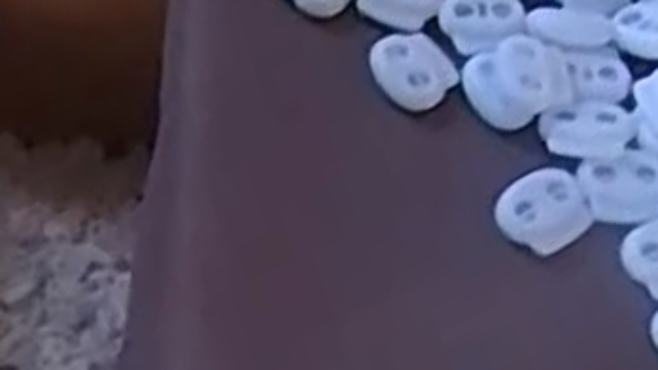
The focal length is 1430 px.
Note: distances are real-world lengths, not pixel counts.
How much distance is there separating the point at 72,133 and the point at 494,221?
0.61m

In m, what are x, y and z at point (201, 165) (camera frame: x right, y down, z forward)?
(-0.033, -0.005, 0.365)

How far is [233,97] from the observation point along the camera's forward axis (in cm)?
37.3

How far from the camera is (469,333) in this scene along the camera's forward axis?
1.098 ft

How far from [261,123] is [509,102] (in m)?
0.06

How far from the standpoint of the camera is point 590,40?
37.1 centimetres

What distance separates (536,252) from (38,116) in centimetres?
61.1

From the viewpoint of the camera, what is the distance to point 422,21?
0.37 metres

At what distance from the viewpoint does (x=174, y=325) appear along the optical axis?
0.35 meters

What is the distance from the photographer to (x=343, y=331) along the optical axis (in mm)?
341

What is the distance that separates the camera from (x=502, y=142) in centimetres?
35.9

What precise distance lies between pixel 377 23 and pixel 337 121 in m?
0.03

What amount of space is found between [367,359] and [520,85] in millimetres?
79

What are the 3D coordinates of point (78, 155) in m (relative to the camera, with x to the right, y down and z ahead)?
(-0.160, -0.019, 0.903)

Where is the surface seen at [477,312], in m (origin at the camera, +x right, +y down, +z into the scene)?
(0.035, 0.030, 0.338)

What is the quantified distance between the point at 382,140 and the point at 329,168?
1.5 cm

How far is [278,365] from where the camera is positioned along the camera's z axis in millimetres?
339

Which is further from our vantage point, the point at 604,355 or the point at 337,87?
the point at 337,87

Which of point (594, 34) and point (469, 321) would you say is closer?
point (469, 321)

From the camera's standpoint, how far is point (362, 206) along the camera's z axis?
355mm
